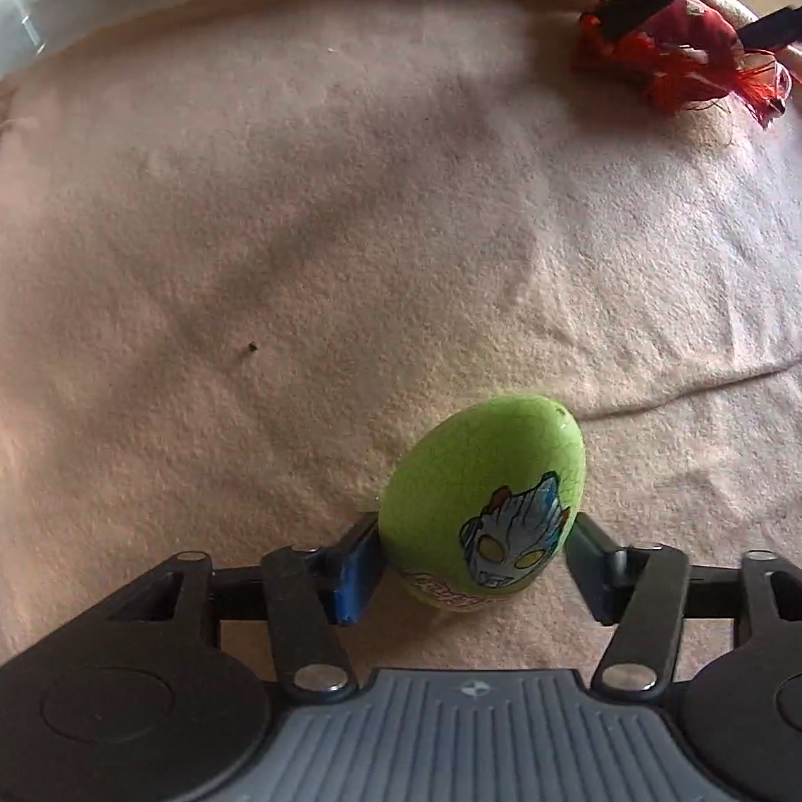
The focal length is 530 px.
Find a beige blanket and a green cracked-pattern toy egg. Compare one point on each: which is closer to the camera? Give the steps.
Beige blanket: pixel (374, 177), depth ≈ 14.8 cm
Green cracked-pattern toy egg: pixel (480, 504), depth ≈ 10.2 cm
Depths: 10.2 < 14.8
Closer to the camera: green cracked-pattern toy egg
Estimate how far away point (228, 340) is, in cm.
13.3
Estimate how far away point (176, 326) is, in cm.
13.1
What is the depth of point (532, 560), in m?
0.107
